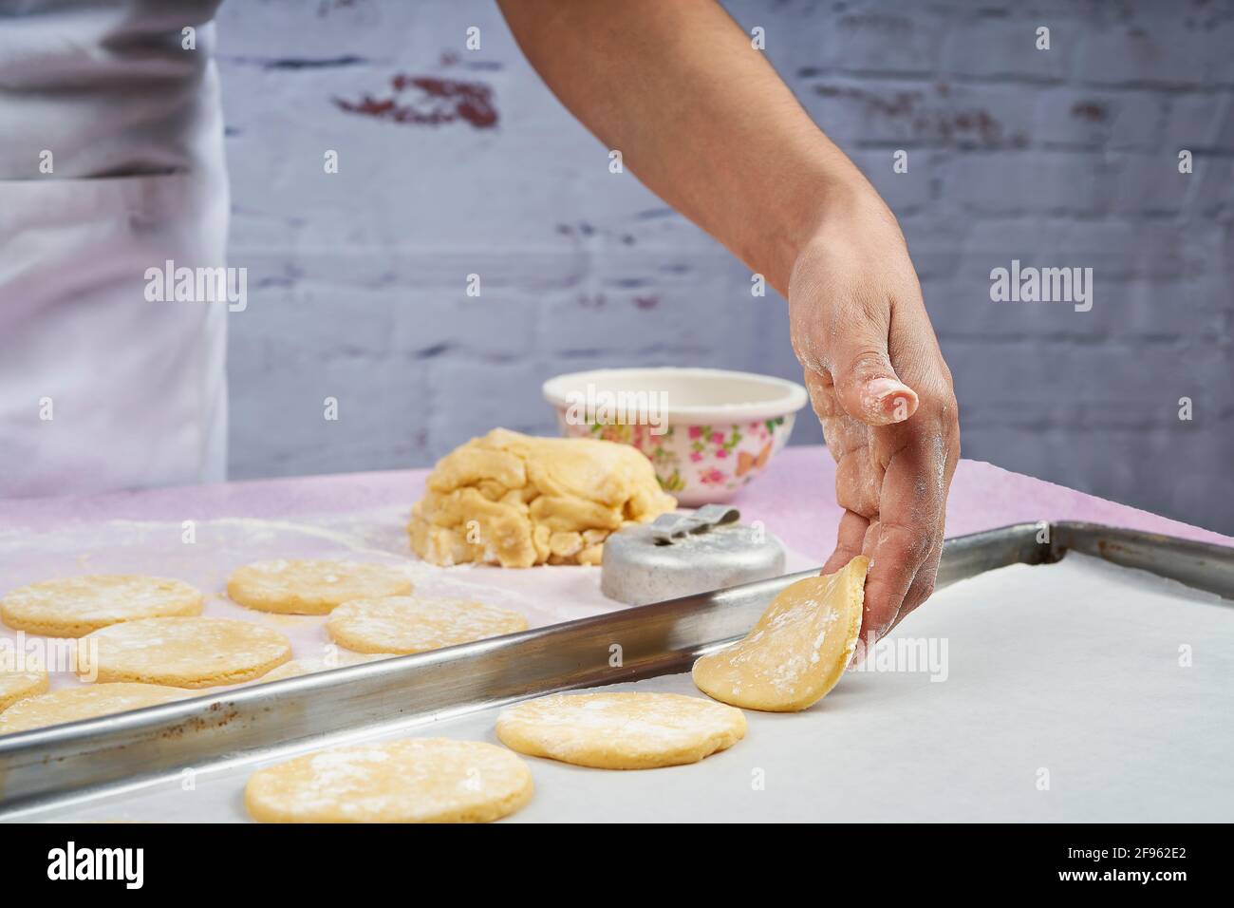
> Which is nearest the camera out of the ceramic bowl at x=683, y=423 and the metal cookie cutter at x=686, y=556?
The metal cookie cutter
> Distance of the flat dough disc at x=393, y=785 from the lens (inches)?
24.8 in
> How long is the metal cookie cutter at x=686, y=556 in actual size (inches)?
3.0 in
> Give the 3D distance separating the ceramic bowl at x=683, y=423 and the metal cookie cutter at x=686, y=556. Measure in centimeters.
14.5 cm
